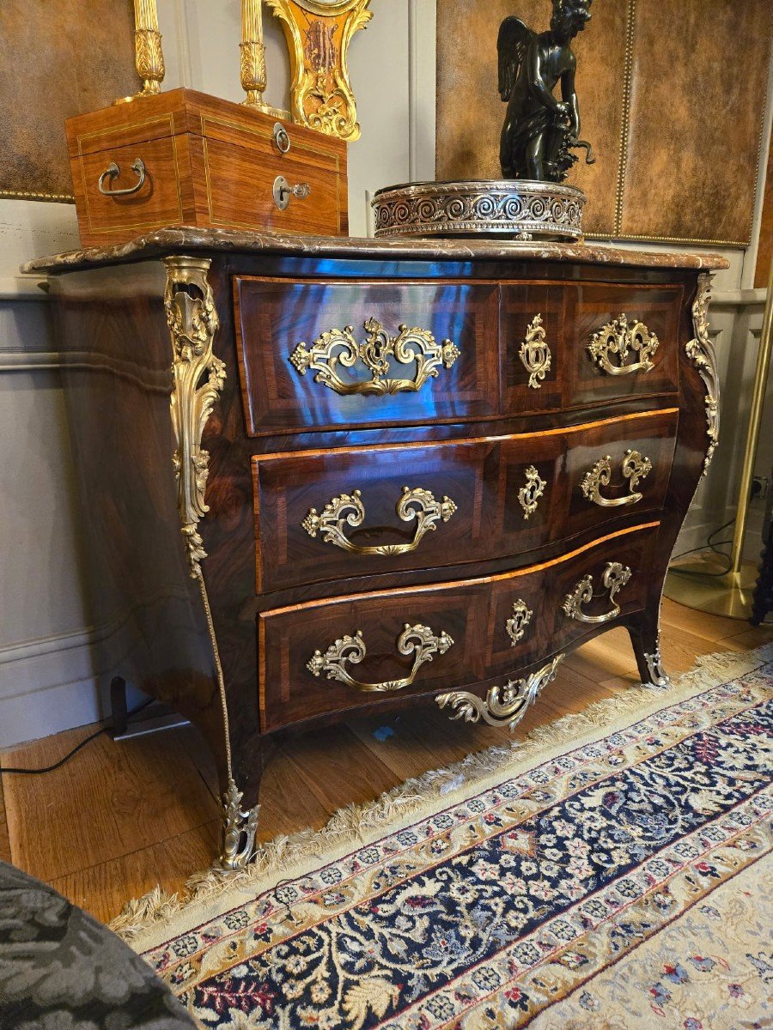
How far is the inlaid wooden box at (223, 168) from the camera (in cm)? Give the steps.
Edges: (71, 171), (346, 159)
Actual size ≈ 38.6 cm
Apparent size = √((346 − 71)² + (171 − 159)²) = 275 px
Focal length ≈ 690 px
Distance = focal length × actual size / apparent size = 690 × 38.6 / 275 = 96.9 cm
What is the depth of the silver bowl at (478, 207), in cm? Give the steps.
Edges: (372, 207), (582, 212)
Actual size ≈ 35.3 cm
Apparent size = √((582 − 372)² + (212 − 207)²) = 210 px
Distance = focal length × actual size / apparent size = 690 × 35.3 / 210 = 116.0 cm
